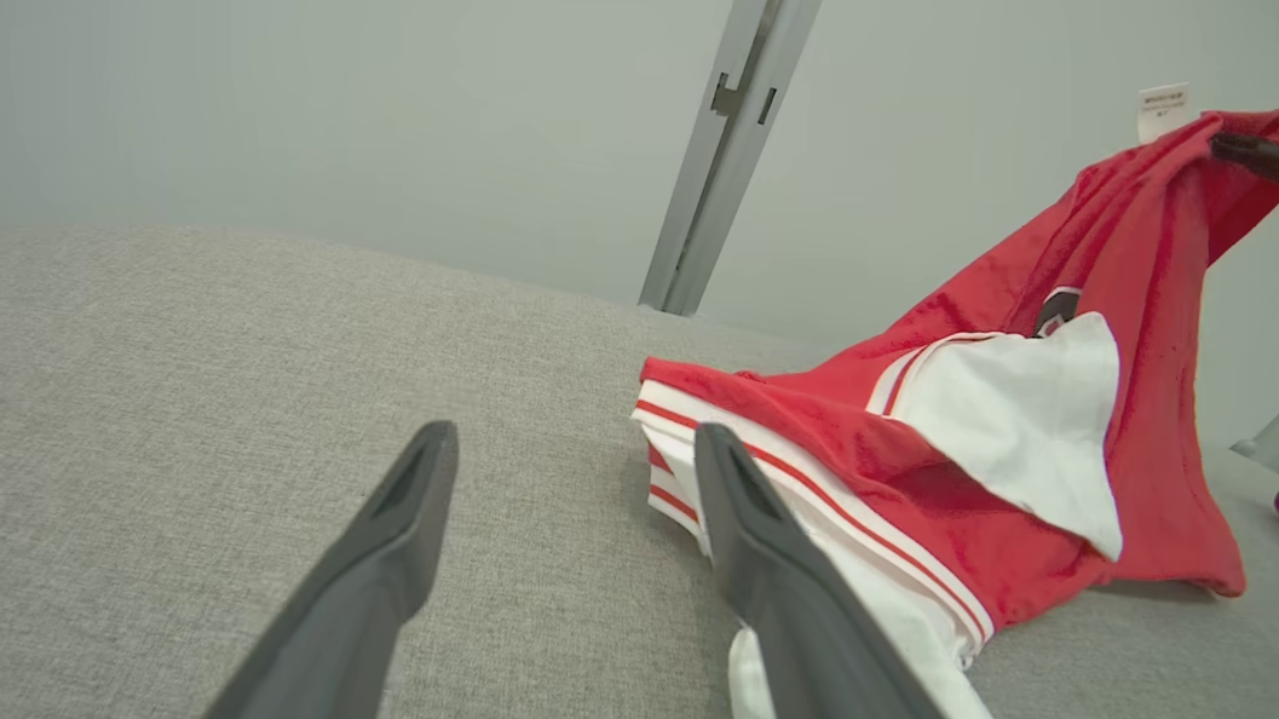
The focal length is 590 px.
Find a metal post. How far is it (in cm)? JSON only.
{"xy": [726, 149], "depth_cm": 63.0}
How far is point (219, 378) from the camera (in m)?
0.257
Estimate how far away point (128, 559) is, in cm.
18.3
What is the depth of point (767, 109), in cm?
60.4
